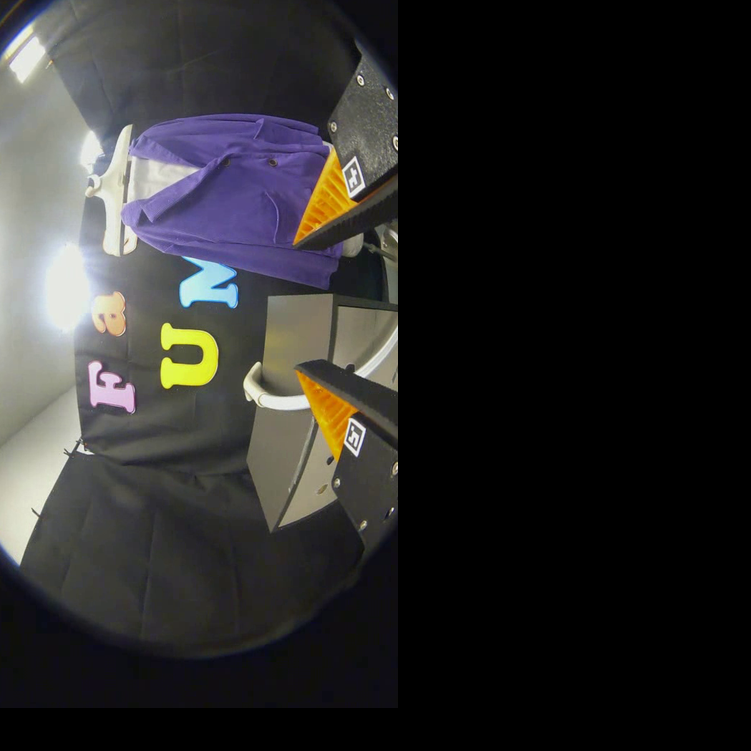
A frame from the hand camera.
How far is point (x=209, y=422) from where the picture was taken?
approximately 111.9 centimeters
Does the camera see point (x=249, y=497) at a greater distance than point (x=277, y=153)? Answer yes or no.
yes
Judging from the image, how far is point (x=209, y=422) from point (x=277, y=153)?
approximately 110.3 centimeters
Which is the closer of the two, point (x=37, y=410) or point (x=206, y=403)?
point (x=206, y=403)
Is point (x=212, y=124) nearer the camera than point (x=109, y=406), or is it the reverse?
point (x=212, y=124)
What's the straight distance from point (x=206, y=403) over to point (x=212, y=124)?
approximately 110.8 centimeters
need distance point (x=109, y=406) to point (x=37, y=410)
approximately 205.7 centimeters
